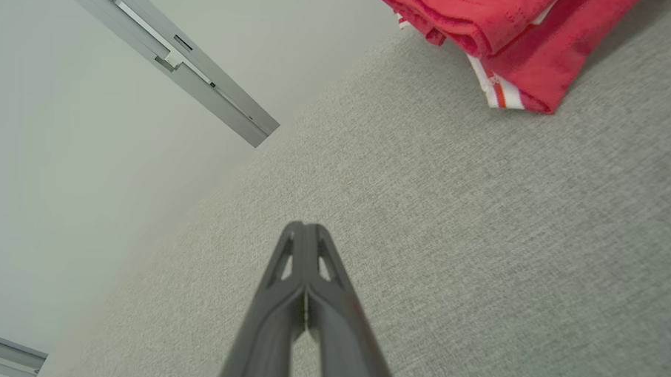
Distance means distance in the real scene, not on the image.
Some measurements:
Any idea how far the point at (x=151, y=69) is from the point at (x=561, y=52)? approx. 0.609 meters
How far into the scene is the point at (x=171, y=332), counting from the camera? approx. 0.295 meters
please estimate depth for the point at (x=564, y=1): approx. 0.182 meters
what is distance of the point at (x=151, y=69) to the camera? approx. 0.603 meters
